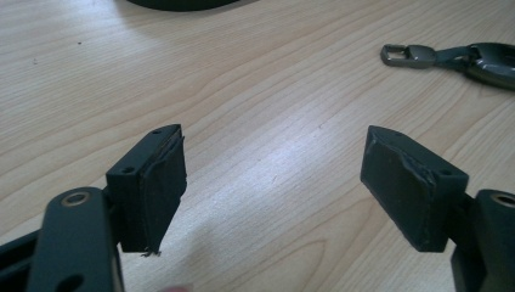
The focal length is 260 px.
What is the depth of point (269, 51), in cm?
21.0
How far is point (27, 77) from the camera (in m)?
0.174
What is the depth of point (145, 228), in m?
0.074
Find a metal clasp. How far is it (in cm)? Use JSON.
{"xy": [419, 55], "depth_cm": 21.2}
